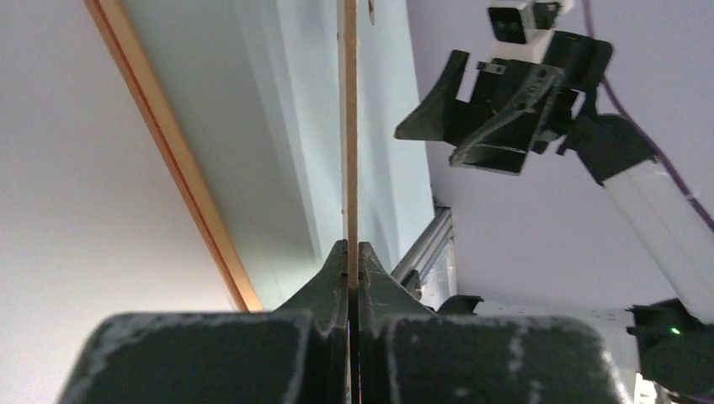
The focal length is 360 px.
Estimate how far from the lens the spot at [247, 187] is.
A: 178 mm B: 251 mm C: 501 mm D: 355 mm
D
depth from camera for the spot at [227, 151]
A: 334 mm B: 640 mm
A
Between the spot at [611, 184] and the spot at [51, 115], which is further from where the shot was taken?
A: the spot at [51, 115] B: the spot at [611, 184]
B
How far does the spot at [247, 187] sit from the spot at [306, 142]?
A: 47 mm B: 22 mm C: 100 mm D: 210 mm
C
